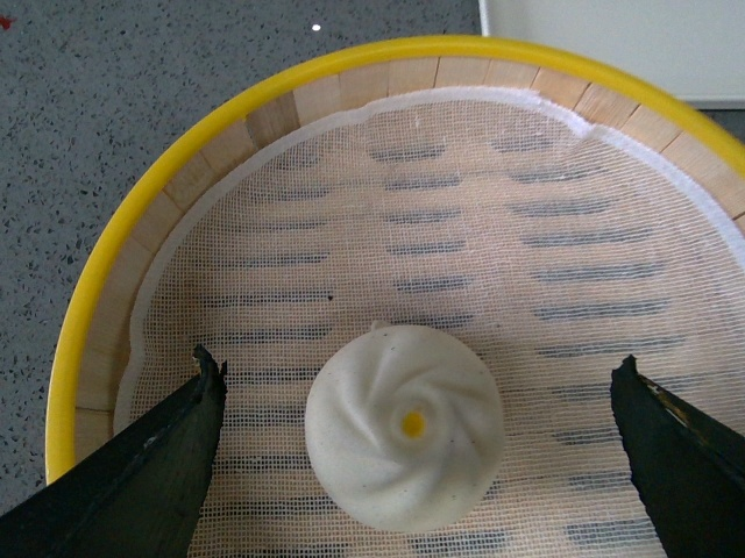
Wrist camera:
<question>How far are you from the round wooden steamer basket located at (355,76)? Measure from the fingertips.</question>
<answer>10.5 cm.</answer>
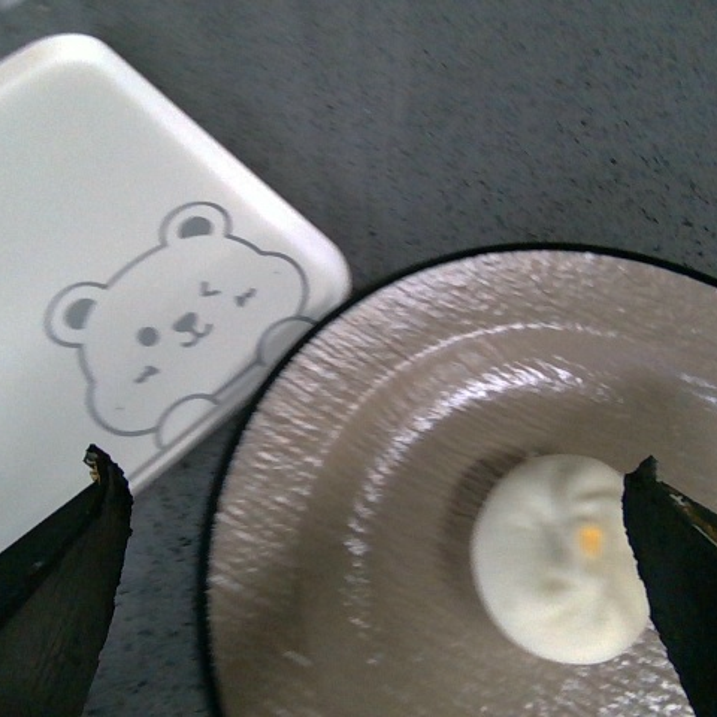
<question>How far are you from the plate located at (484,362)? Measure from the fingertips.</question>
<answer>12.1 cm.</answer>
